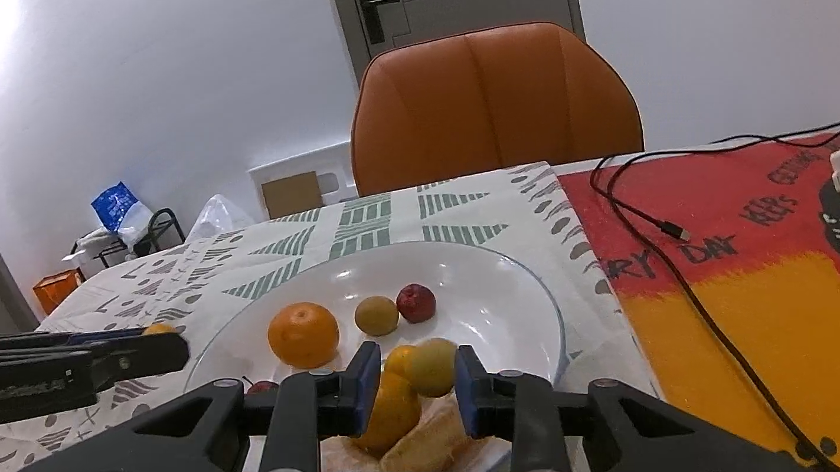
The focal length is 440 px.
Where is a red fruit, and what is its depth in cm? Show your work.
Pixel: (414, 301)
Edges: (404, 288), (429, 318)
Size in pixels = sqrt((429 - 404)**2 + (318 - 288)**2) = 39 px
Physical size ~ 2.5 cm
Depth = focal length * physical size / size in pixels = 440 * 2.5 / 39 = 28.2 cm
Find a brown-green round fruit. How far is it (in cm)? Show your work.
Pixel: (378, 317)
Edges: (355, 316), (398, 316)
Size in pixels = 398 - 355 = 43 px
Physical size ~ 2.7 cm
Depth = focal length * physical size / size in pixels = 440 * 2.7 / 43 = 27.6 cm
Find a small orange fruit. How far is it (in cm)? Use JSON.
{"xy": [302, 331], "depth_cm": 25.4}
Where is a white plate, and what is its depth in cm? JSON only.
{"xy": [492, 307], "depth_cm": 25.3}
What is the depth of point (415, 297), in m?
0.275
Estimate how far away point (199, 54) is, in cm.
153.2
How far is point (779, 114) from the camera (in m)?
0.587
